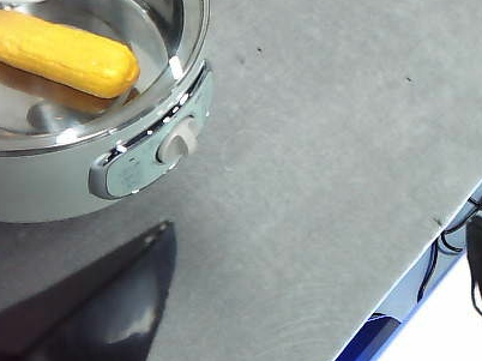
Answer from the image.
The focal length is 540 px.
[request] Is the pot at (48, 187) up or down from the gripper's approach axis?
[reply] Down.
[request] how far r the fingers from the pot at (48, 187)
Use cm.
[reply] 28.2 centimeters.
